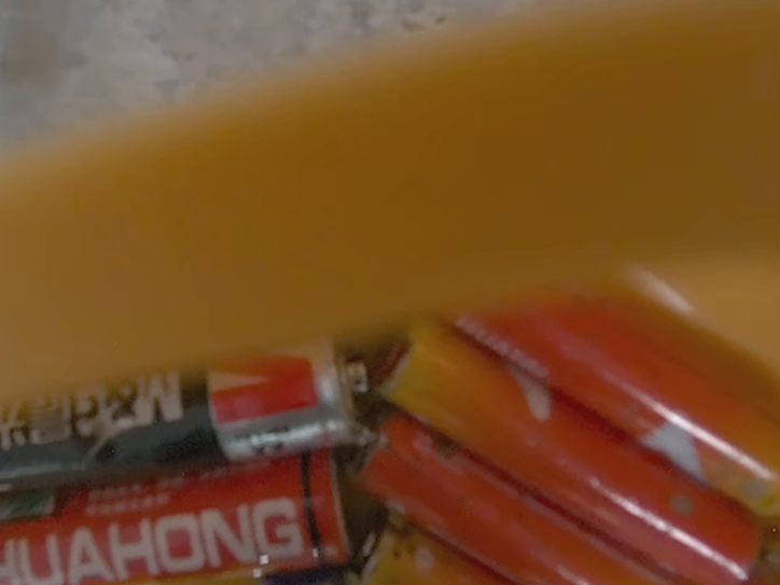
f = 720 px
The longest visible dimension of the orange-red battery @ (483, 403) is 4.1 cm.
Measured from the camera, the orange-red battery @ (483, 403) is 7.2 cm away.
